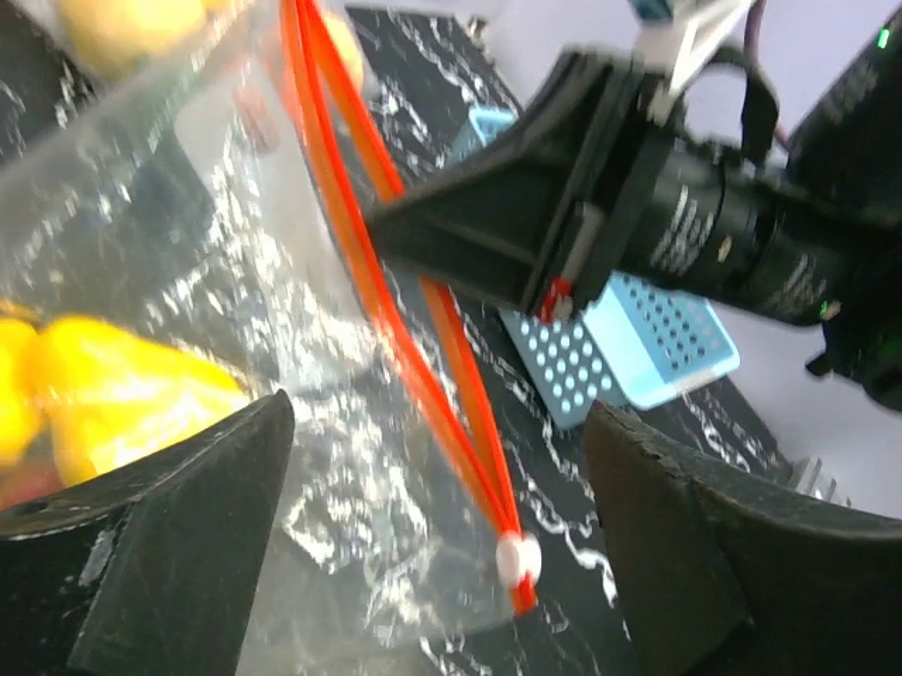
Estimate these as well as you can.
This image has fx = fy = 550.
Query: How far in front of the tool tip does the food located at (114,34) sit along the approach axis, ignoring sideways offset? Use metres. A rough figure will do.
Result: ~0.29 m
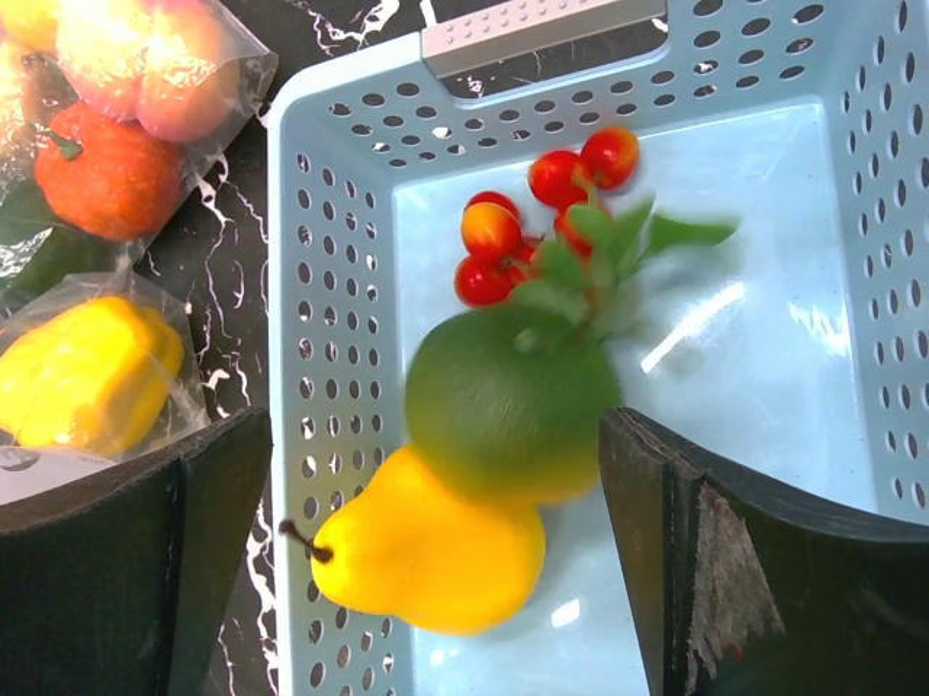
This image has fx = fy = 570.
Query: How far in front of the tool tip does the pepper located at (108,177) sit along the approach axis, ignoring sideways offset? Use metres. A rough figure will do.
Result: ~0.18 m
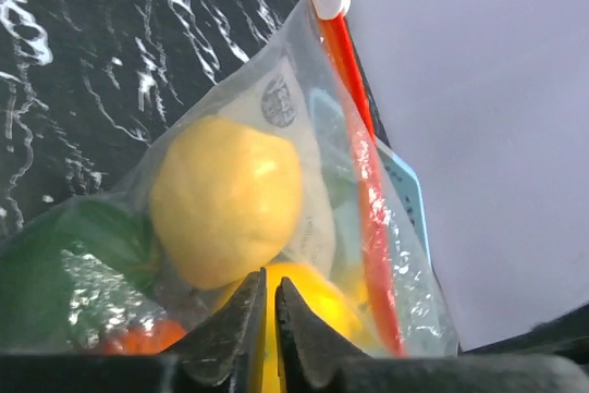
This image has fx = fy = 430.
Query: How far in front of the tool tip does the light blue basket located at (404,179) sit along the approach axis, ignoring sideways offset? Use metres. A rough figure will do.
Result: ~0.28 m
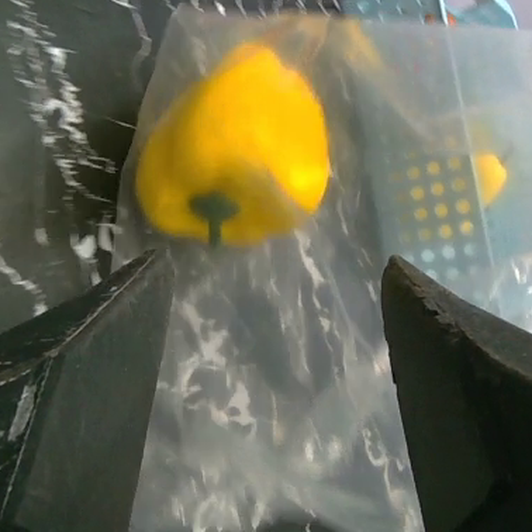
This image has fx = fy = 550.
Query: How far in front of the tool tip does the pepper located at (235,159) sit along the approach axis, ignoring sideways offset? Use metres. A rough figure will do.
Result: ~0.06 m
